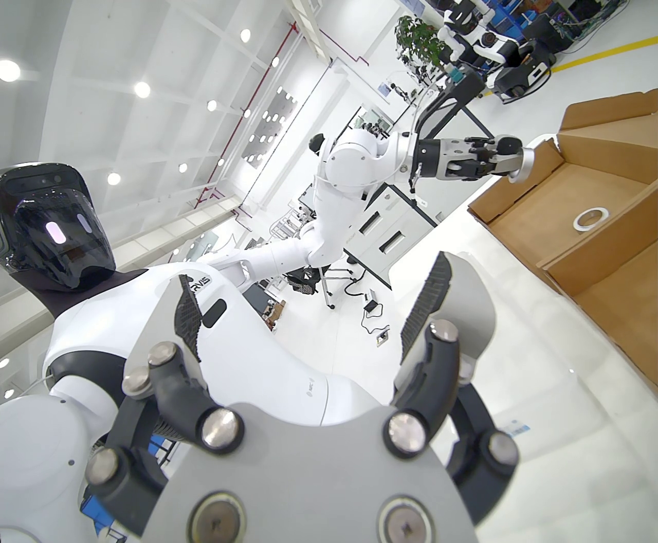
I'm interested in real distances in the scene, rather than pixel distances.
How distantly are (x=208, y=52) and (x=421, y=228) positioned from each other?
15.481 feet

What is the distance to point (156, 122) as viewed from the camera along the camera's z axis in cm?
384.3

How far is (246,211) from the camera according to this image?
6065 mm

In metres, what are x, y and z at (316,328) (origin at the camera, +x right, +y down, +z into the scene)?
(-0.019, 0.910, 3.387)

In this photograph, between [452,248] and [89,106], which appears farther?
[89,106]

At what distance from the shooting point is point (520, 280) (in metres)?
0.419

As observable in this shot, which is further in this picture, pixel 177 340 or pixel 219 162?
pixel 219 162

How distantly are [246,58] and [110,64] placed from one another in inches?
98.15

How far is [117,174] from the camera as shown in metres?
3.842

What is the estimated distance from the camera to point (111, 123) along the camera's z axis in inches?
128.57

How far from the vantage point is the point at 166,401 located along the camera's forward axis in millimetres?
63

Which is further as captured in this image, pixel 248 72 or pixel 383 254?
pixel 248 72

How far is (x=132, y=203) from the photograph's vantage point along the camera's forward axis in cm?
448.5

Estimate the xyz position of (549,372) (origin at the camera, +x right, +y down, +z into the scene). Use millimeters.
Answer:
(300, 142, 294)

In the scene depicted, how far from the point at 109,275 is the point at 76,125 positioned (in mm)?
3957

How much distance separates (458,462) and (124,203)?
221.45 inches

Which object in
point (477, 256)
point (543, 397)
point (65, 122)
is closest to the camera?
point (543, 397)

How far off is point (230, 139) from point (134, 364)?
6.583 metres

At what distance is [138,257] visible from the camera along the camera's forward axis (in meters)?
4.709

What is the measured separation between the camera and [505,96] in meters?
2.831

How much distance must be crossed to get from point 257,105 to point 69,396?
640.6 cm

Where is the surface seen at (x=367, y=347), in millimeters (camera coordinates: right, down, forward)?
(429, 740, 2125)

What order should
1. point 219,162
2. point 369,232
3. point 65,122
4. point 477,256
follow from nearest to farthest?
1. point 477,256
2. point 369,232
3. point 65,122
4. point 219,162
